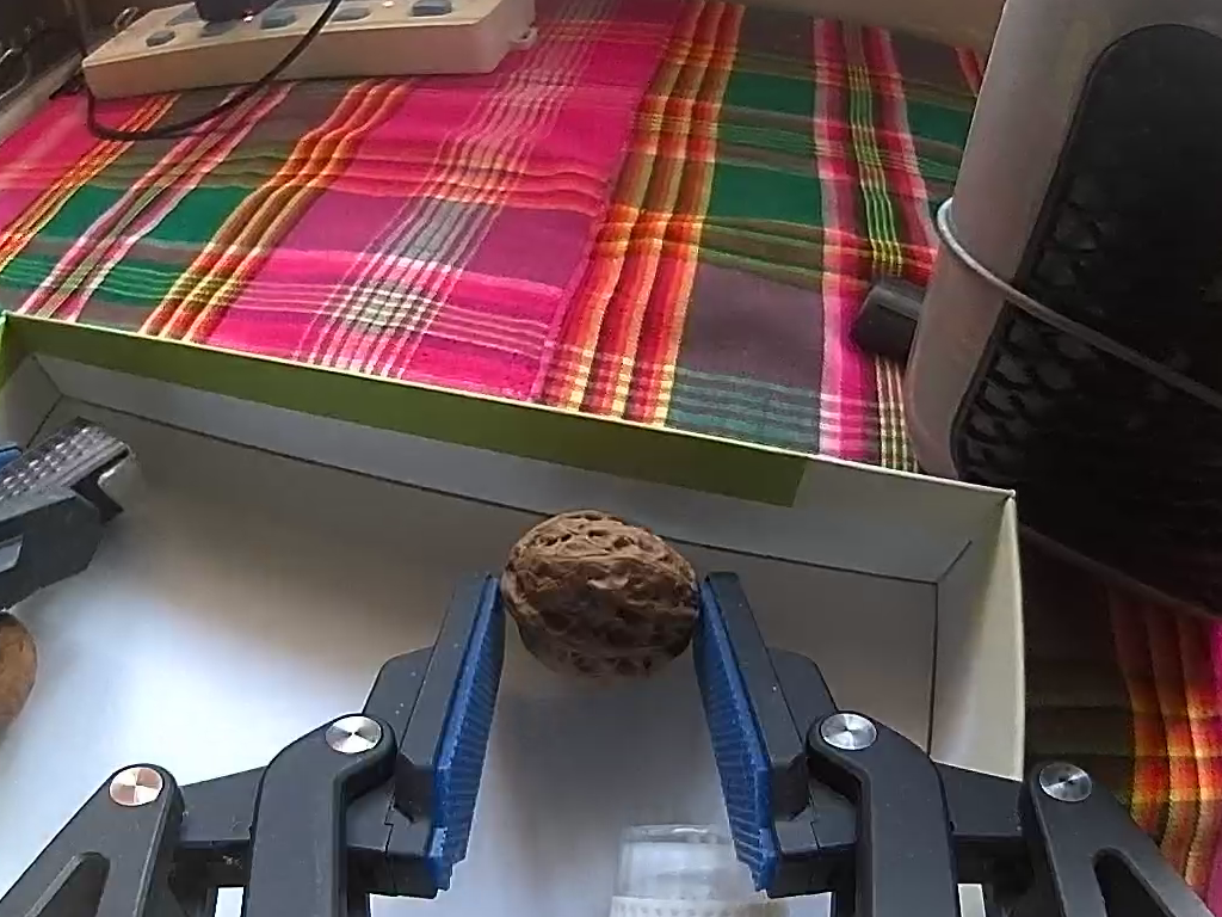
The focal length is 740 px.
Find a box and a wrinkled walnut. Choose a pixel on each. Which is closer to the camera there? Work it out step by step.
Box: pixel (300, 533), depth ≈ 14.9 cm
Wrinkled walnut: pixel (598, 597), depth ≈ 10.6 cm
Depths: 10.6 < 14.9
Closer: wrinkled walnut
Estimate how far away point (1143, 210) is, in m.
0.081
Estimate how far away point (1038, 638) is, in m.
0.128
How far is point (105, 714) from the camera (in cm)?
12.2
